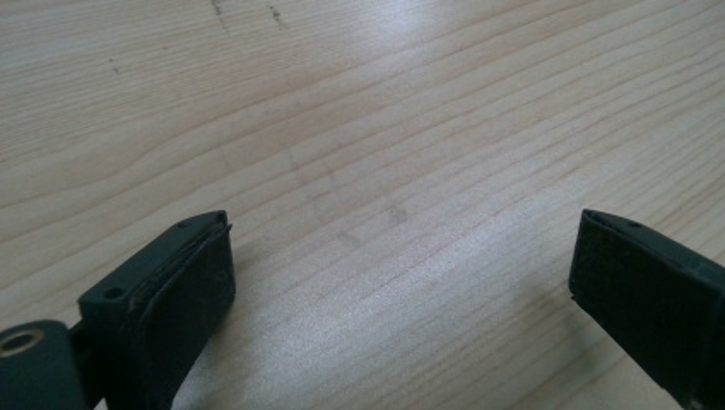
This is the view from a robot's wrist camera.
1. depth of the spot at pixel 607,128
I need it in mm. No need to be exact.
132 mm.
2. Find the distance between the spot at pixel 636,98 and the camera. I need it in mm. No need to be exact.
140 mm.
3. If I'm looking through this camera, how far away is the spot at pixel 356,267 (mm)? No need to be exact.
104 mm.
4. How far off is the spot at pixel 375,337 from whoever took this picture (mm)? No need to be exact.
95 mm.
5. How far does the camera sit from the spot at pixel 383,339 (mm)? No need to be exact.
95 mm.
